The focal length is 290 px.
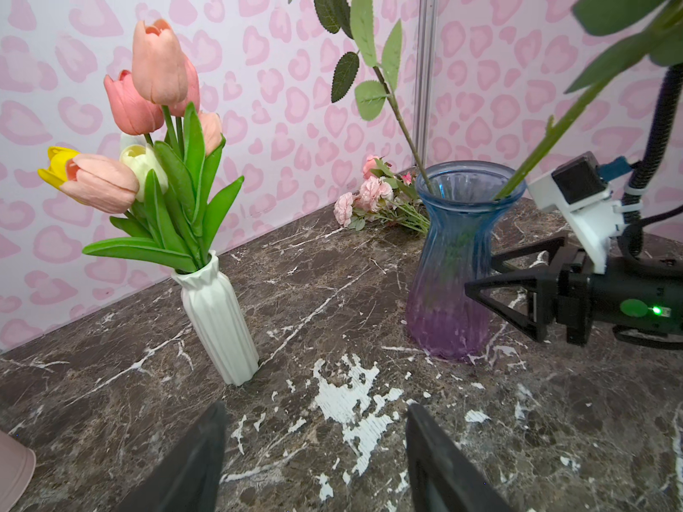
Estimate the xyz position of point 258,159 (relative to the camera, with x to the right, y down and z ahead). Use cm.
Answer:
(-20.0, -21.5, 66.2)

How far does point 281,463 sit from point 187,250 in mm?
240

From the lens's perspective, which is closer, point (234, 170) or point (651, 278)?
point (651, 278)

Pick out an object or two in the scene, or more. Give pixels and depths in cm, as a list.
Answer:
- dark marble table (313,287): 53.4 cm
- white ribbed vase (220,323): 31.8 cm

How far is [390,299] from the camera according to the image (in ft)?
1.617

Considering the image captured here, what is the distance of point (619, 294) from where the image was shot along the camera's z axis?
25.7cm

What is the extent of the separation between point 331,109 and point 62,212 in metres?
0.608

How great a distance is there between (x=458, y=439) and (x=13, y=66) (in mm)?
766

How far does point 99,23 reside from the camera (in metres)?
0.422

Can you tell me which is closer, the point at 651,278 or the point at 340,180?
the point at 651,278

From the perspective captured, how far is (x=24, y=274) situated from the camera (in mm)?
471

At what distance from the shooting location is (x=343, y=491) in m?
0.292

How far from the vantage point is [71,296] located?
53.0 centimetres

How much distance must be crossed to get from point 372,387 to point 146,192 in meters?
0.326

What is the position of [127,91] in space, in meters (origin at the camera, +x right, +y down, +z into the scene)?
(-0.165, -0.119, 0.204)

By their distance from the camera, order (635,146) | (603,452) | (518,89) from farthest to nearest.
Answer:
1. (518,89)
2. (635,146)
3. (603,452)

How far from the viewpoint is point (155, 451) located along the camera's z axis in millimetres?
327

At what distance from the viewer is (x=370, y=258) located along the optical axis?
0.587 metres
